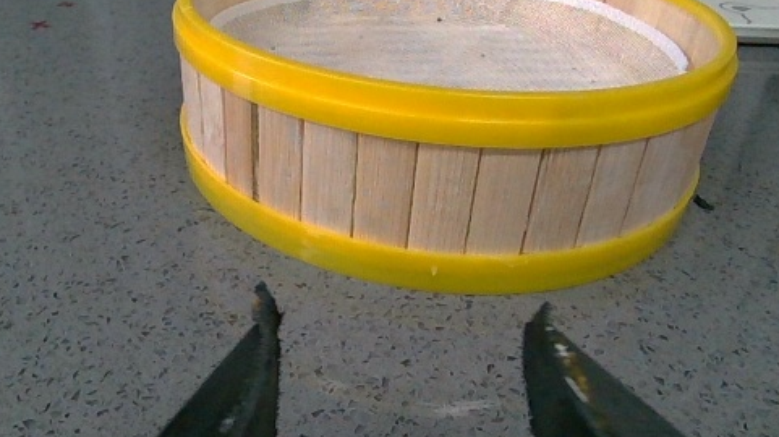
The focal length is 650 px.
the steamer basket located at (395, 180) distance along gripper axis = 8.8 centimeters
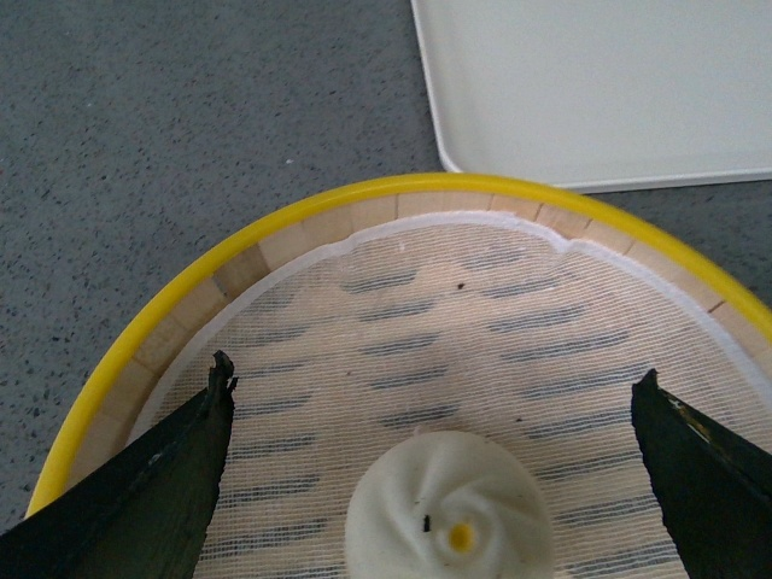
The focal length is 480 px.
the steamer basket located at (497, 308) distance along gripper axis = 7.8 centimeters
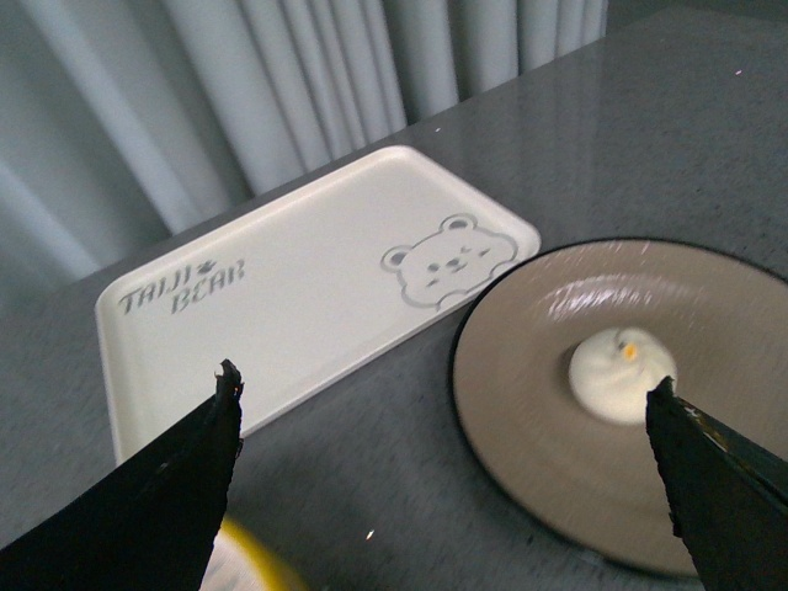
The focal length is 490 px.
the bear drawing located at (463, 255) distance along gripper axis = 33.7 centimeters
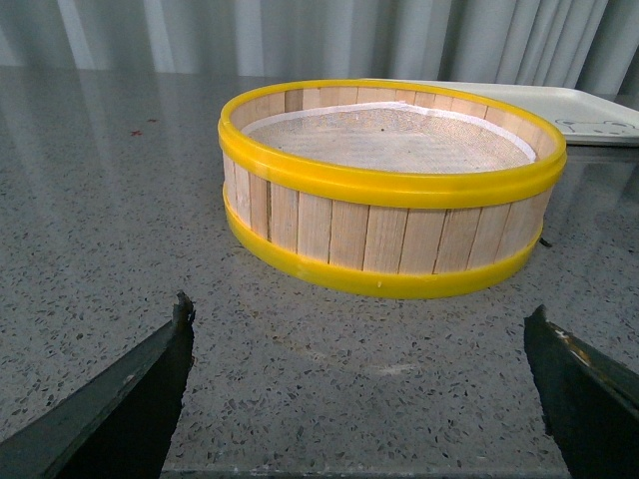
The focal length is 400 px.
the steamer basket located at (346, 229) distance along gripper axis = 8.9 centimeters
